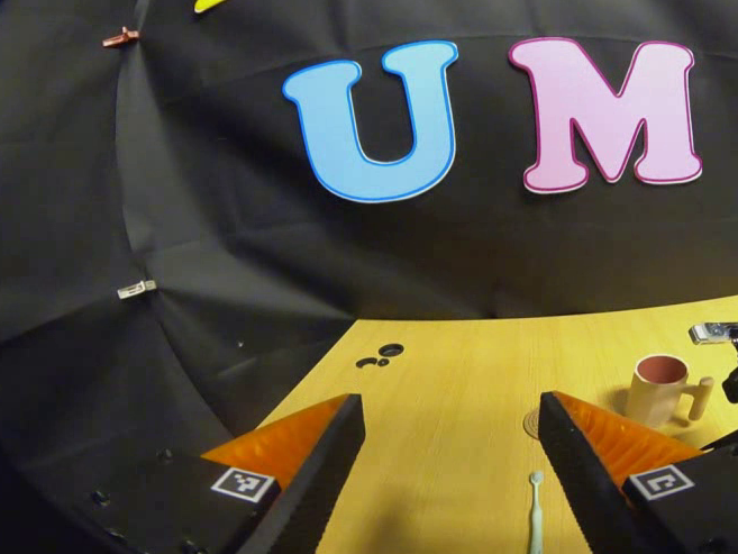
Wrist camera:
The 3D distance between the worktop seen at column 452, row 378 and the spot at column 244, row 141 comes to 674 mm.
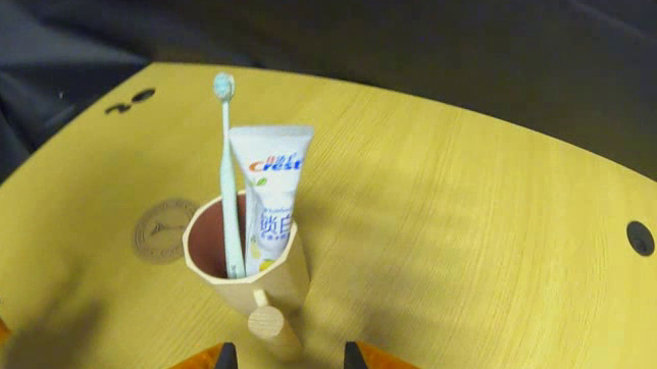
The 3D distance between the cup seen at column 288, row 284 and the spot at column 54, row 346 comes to 285 mm.
